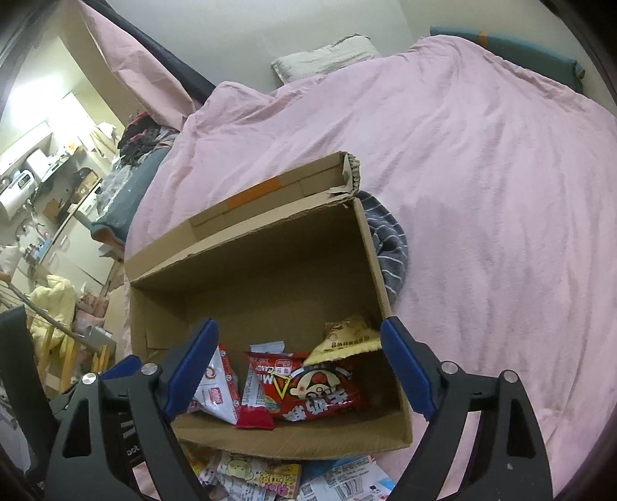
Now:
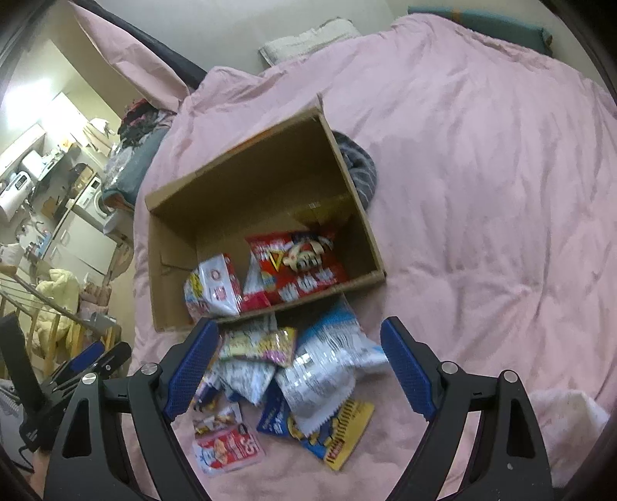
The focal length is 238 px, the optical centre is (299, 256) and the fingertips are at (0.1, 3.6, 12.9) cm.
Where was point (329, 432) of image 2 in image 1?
out of view
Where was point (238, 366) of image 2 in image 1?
[237, 483]
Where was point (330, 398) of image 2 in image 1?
out of view
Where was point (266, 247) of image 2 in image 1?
[269, 367]
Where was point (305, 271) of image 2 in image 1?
[316, 398]
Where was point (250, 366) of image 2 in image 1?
[250, 488]
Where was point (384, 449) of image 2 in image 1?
out of view
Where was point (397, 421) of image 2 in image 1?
out of view
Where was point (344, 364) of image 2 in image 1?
out of view
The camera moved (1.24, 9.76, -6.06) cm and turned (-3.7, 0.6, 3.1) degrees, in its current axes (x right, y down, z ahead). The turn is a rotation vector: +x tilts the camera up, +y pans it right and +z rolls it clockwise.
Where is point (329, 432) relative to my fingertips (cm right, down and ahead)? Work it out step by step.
Same point in image 1: out of view, so can't triangulate
Estimated depth ≈ 17.5 cm
Right of the camera ≈ 2.8 cm
Down from the camera ≈ 16.2 cm
From the fingertips = (right, down, depth) − fingertips = (2.8, 16.2, 17.5) − (0.1, 3.6, 12.9) = (2.7, 12.6, 4.6) cm
Between the fingers? no
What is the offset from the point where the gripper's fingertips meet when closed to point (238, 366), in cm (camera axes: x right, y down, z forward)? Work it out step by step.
Same point in image 1: (237, 483)
Lens distortion: too large to triangulate
Estimated depth ≈ 21.5 cm
Right of the camera ≈ -6.1 cm
Down from the camera ≈ 11.0 cm
From the fingertips = (right, down, depth) − fingertips = (-6.1, 11.0, 21.5) − (0.1, 3.6, 12.9) = (-6.2, 7.4, 8.6) cm
Between the fingers? no
